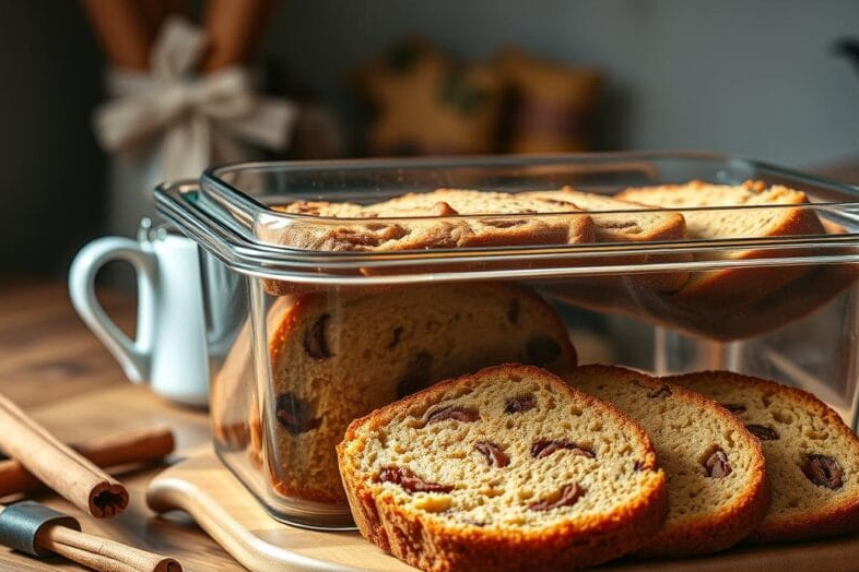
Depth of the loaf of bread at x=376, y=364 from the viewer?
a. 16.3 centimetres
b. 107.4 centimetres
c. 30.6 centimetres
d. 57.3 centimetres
d. 57.3 centimetres
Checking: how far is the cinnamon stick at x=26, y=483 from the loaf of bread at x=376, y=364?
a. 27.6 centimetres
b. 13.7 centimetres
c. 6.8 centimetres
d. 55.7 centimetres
b. 13.7 centimetres
